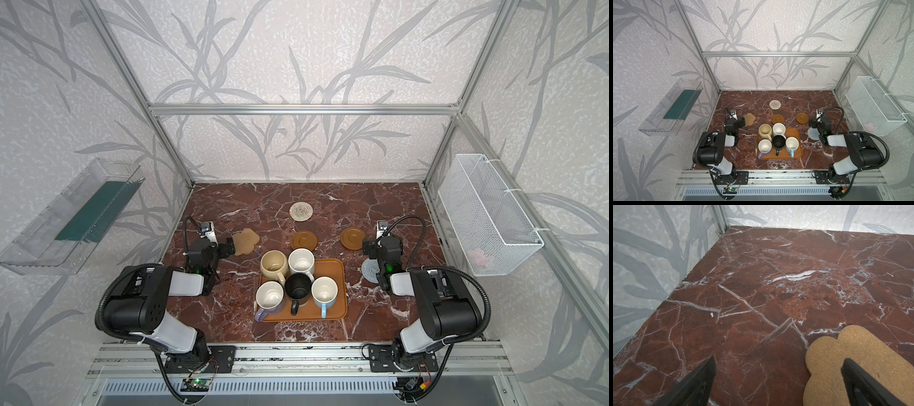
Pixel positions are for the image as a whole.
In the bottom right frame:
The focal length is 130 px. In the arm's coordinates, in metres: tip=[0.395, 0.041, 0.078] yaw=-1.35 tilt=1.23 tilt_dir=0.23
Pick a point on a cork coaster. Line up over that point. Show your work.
Cork coaster: pixel (831, 357)
Spot straight below the gripper: (780, 388)
Error right in the image ~ 0.060 m
Error up in the image ~ 0.026 m
Image right, in the arm's axes = (cos(yaw), sin(yaw)) = (cos(-1.35), sin(-1.35)) = (0.219, -0.976)
Image up, in the arm's axes = (-sin(yaw), cos(yaw)) = (0.976, 0.219)
Move = error right * image right + error up * image up = 0.060 * (0.219, -0.976) + 0.026 * (0.976, 0.219) = (0.039, -0.053) m
Goal = tip + move = (0.395, 0.041) + (0.039, -0.053) = (0.434, -0.012) m
Distance to move = sqrt(0.039**2 + (-0.053)**2) = 0.066 m
Lined up before the move (within 0.02 m)? 0.066 >= 0.02, so no
